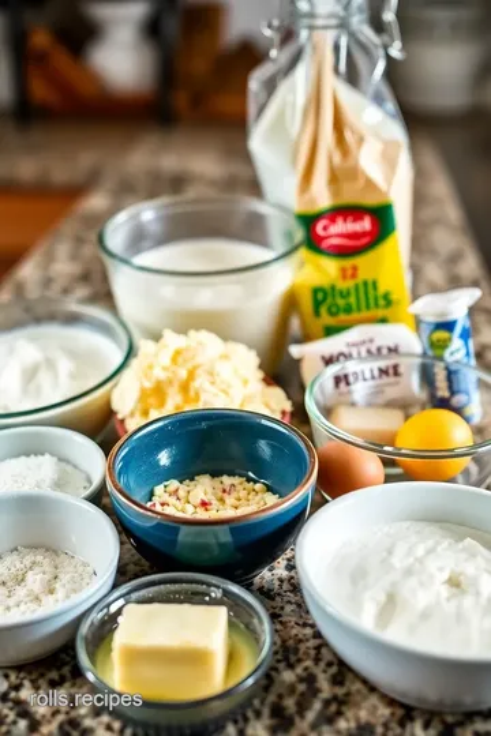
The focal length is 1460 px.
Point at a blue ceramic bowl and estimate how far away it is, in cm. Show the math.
Pixel: (216, 458)
Edge pixels: (109, 491), (314, 485)
Size in pixels = sqrt((314 - 109)^2 + (491 - 485)^2) = 205 px
Physical size: about 12.2 cm
Depth = focal length * physical size / size in pixels = 1460 * 12.2 / 205 = 86.9 cm
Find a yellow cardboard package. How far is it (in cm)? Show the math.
Pixel: (349, 209)
Edge pixels: (322, 40), (358, 323)
Size in pixels = sqrt((358 - 322)^2 + (323 - 40)^2) = 285 px
Physical size: about 20.5 cm
Depth = focal length * physical size / size in pixels = 1460 * 20.5 / 285 = 105.0 cm
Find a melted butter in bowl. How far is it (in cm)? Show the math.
Pixel: (176, 650)
Edge pixels: (77, 654), (272, 646)
Size in pixels = sqrt((272 - 77)^2 + (654 - 646)^2) = 195 px
Physical size: about 10.2 cm
Depth = focal length * physical size / size in pixels = 1460 * 10.2 / 195 = 76.4 cm
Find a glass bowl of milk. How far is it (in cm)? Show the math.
Pixel: (206, 269)
Edge pixels: (100, 247), (291, 286)
Size in pixels = sqrt((291 - 100)^2 + (286 - 247)^2) = 195 px
Physical size: about 14.3 cm
Depth = focal length * physical size / size in pixels = 1460 * 14.3 / 195 = 107.1 cm
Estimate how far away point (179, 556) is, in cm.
82.9
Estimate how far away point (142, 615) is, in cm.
77.8
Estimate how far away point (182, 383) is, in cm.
93.7
